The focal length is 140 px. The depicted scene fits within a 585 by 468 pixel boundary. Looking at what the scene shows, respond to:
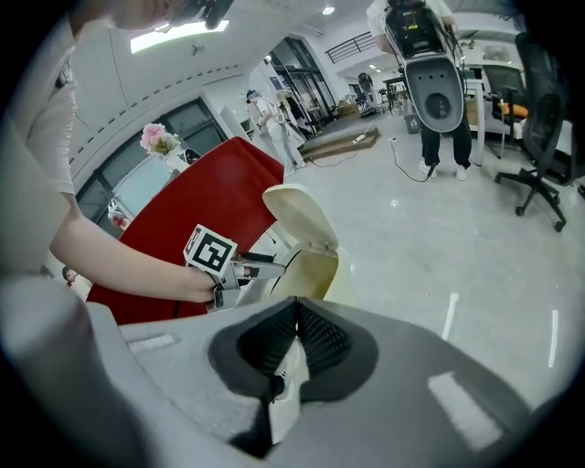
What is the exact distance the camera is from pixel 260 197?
0.379m

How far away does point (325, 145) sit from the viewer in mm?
2577

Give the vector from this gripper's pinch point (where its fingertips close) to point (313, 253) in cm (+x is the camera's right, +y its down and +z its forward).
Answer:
(6.5, 2.5, 33.7)

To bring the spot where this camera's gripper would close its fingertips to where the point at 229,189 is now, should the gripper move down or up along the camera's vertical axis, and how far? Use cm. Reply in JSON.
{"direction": "up", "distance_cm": 15.6}

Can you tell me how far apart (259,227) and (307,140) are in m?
3.903

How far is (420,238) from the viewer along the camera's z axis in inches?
24.87

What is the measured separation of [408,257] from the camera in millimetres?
611

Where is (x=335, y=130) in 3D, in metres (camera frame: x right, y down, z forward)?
(1.012, -2.486, 2.928)

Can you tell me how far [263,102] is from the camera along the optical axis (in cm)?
227.9

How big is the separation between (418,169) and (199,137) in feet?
12.701

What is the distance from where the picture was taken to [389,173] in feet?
3.853

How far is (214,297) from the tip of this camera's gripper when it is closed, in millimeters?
200

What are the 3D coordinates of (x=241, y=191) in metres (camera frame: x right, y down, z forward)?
(-0.143, -0.102, 0.347)

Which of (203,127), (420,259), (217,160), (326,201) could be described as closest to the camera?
(217,160)

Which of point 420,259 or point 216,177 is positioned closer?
point 216,177

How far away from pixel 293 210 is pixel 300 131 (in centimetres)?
385.0

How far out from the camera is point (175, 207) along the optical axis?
0.253 metres

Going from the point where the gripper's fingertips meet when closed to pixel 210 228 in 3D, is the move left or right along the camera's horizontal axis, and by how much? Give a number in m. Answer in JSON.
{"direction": "left", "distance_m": 0.204}

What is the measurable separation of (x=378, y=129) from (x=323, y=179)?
1.729 metres

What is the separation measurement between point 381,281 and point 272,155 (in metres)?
3.072

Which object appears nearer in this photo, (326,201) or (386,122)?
(326,201)

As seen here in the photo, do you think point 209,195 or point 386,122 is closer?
point 209,195

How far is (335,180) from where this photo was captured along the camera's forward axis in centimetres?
159.7

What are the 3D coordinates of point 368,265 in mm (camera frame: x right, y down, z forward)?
(412, 200, 707)

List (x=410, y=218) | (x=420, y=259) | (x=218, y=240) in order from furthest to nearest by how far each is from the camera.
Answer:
1. (x=410, y=218)
2. (x=420, y=259)
3. (x=218, y=240)

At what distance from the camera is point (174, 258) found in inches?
10.26

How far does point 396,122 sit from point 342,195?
209.4 centimetres
